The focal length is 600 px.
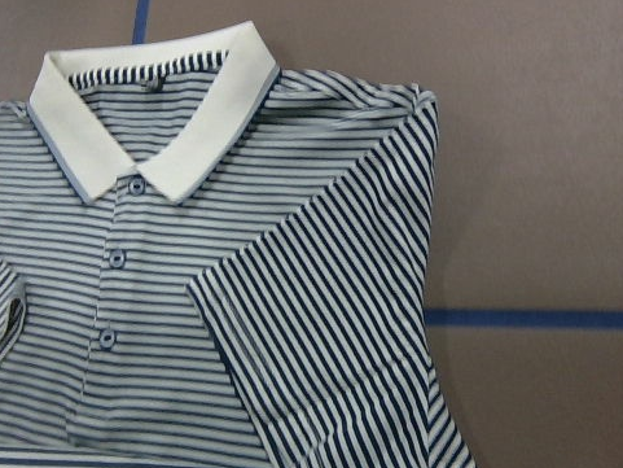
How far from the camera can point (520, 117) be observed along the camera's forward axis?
0.351 meters

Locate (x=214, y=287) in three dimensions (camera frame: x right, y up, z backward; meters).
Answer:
(-0.059, -0.032, -0.366)

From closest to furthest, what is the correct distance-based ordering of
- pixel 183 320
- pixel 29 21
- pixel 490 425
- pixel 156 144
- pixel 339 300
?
pixel 490 425 → pixel 339 300 → pixel 183 320 → pixel 156 144 → pixel 29 21

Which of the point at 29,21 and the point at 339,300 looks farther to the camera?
the point at 29,21

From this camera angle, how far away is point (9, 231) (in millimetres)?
420

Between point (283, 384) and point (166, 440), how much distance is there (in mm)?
78

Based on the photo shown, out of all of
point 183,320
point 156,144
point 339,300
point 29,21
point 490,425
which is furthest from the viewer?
point 29,21

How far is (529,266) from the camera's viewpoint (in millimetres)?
327

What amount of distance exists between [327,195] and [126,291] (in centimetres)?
14.1

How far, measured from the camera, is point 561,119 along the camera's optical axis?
1.128 ft

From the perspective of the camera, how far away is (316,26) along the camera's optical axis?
40.4 cm

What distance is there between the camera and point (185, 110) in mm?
410

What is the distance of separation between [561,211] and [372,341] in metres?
0.128

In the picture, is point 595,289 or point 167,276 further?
point 167,276

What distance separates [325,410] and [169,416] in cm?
9.5

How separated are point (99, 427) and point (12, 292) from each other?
0.374 ft

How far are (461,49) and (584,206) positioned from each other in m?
0.124

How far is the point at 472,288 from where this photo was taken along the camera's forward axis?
331mm

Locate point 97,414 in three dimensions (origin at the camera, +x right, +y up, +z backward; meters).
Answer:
(-0.128, -0.108, -0.366)

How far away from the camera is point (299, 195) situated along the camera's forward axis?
0.372 m

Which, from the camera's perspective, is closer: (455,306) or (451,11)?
(455,306)

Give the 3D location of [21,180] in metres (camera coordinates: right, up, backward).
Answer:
(-0.206, 0.038, -0.431)

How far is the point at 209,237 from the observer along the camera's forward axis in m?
0.380
